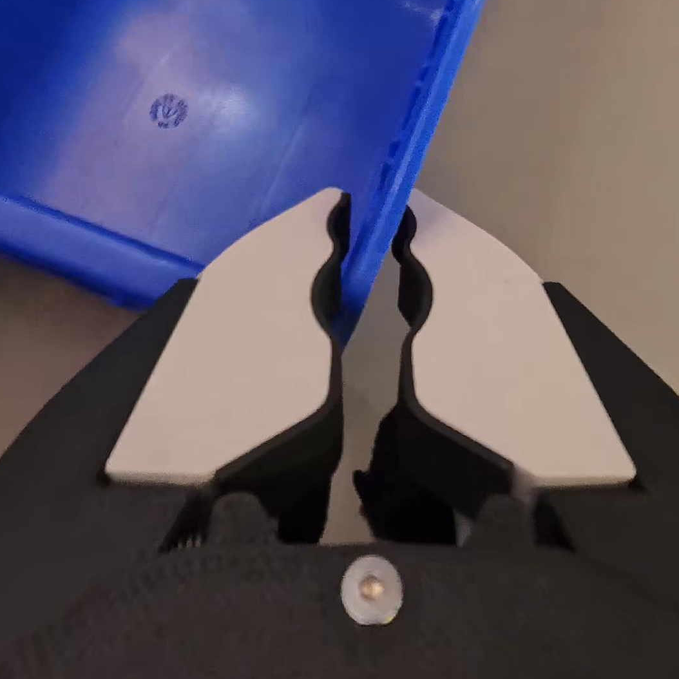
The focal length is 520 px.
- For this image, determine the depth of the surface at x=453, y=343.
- about 3.3 in
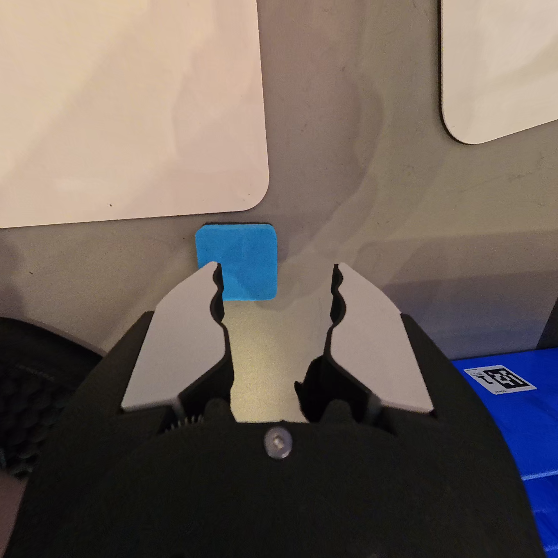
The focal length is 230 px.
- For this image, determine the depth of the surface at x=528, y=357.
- about 9.1 in
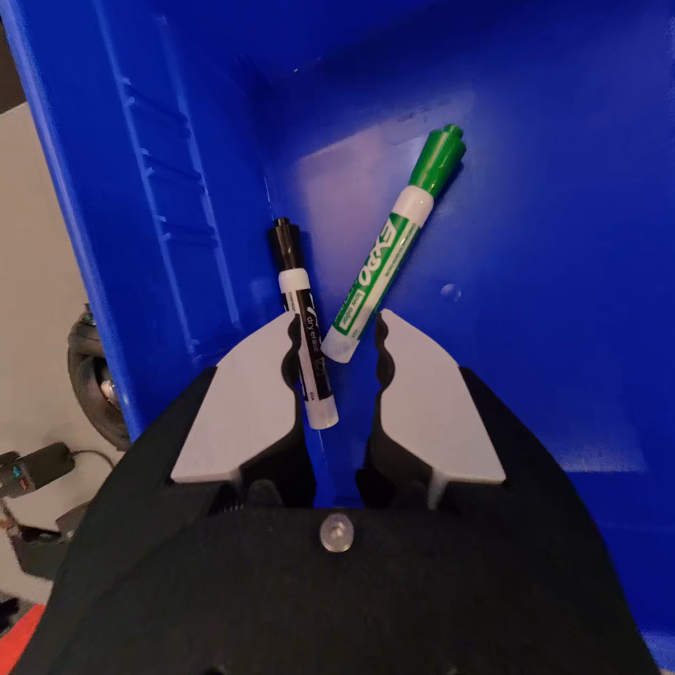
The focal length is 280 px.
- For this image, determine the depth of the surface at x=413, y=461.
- about 2.6 in
